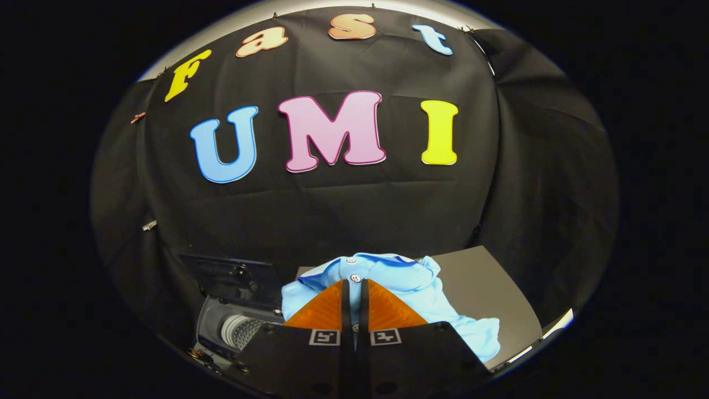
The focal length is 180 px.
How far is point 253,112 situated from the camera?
1.678ft

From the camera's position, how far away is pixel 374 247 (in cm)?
78.7

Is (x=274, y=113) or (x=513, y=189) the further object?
(x=513, y=189)

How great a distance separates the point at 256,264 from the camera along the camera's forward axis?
13.38 inches

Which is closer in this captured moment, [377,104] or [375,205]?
[377,104]

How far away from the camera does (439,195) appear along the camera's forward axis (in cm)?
71.7

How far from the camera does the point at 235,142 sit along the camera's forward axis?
543mm

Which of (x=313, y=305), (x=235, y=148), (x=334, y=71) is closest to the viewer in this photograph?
(x=313, y=305)

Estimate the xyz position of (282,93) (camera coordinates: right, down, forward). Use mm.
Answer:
(-251, -428, 500)

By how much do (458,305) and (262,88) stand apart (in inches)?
33.88

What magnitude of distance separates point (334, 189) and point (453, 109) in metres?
0.61

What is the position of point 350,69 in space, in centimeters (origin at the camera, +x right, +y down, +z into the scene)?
(-1.7, -52.9, 48.9)

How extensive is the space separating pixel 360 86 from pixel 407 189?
0.48 m

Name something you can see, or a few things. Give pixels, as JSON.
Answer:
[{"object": "light blue shirt", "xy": [409, 283]}, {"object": "washing machine", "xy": [219, 328]}, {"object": "perforated metal drum", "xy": [241, 331]}]

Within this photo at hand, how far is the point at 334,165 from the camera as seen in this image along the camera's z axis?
0.64 meters

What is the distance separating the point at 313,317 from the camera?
3.17 inches

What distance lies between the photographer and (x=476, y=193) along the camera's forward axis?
723 millimetres

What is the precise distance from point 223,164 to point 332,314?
72.7cm
